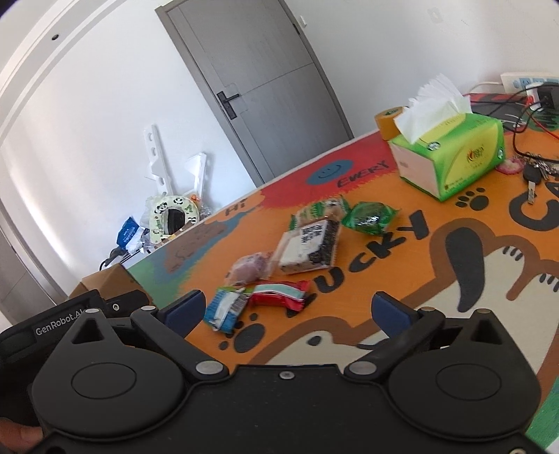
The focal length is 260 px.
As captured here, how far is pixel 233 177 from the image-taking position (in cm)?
193.4

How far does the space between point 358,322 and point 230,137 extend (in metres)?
1.84

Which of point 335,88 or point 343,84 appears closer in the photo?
point 343,84

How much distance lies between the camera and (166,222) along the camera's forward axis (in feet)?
5.55

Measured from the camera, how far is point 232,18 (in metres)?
1.40

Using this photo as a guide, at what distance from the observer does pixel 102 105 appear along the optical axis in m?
1.49

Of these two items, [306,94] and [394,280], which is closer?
[394,280]

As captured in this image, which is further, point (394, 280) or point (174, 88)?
point (174, 88)

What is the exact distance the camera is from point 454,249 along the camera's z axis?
7.77 inches

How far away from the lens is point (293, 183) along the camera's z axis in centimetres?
51.0

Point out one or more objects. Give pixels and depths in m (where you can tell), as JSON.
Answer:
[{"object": "green tissue box", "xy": [451, 153], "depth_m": 0.224}, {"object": "blue packet", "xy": [226, 310], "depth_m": 0.253}, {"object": "red wrapper", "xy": [281, 293], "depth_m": 0.239}, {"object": "power strip", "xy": [528, 81]}]

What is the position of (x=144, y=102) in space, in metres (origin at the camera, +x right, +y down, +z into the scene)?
(-1.063, -0.950, 1.566)

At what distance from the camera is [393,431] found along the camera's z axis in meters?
0.04

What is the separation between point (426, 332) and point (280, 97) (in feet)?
6.37

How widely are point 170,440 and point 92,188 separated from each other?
240.8 cm

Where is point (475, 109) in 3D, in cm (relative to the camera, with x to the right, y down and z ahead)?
(40.7, -26.0, 41.1)

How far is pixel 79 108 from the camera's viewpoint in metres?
1.44

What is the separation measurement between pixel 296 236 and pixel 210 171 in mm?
1761
